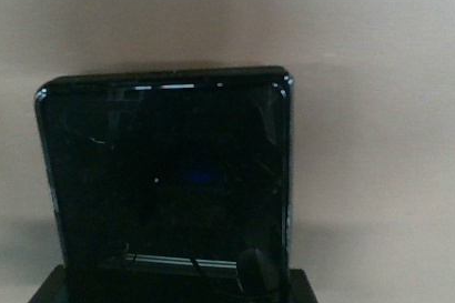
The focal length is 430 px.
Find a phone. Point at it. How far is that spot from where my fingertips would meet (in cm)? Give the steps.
Where the fingertips would meet: at (184, 284), depth ≈ 16.4 cm
Phone: at (169, 164), depth ≈ 12.0 cm
Ahead = object depth − fingertip depth = 12.0 − 16.4 = -4.4 cm
Right of the fingertips ≈ -0.1 cm
Down from the fingertips ≈ -5.0 cm
Straight-line distance = √(ahead² + right² + down²) = √((-4.4)² + (-0.1)² + (-5.0)²) = 6.7 cm
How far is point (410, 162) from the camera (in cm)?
14.7
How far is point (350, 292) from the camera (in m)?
0.17
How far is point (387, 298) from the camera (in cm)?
16.8
